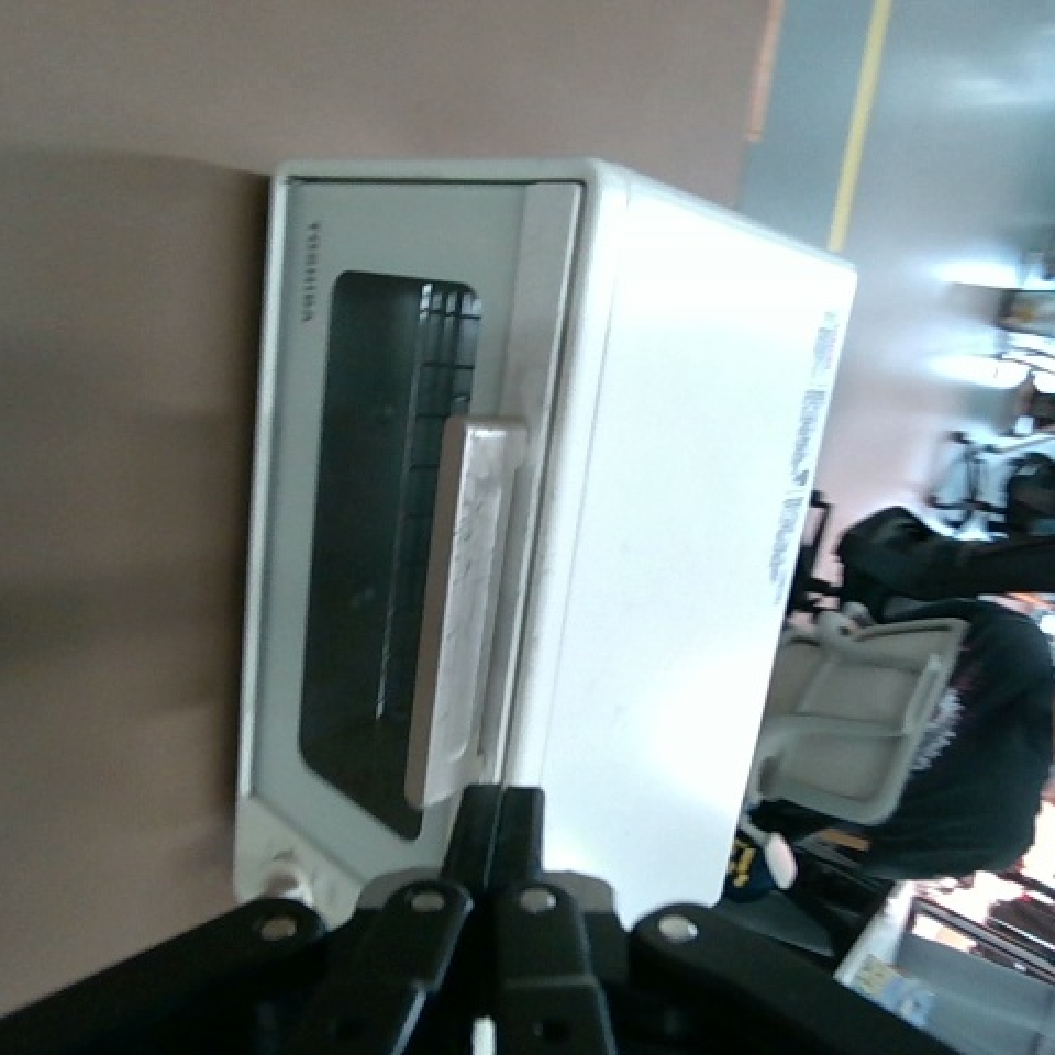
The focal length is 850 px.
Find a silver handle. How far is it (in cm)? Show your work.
Position in the image: (482, 449)
Edges: (424, 804), (488, 420)
Size in pixels = √((488 − 424)² + (804 − 420)²) = 389 px
True size ≈ 13.0 cm
Distance from the camera = focal length × true size / size in pixels = 850 × 13.0 / 389 = 28.4 cm
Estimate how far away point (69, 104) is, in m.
0.318
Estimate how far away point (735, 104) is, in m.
0.650
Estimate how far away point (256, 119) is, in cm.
37.4
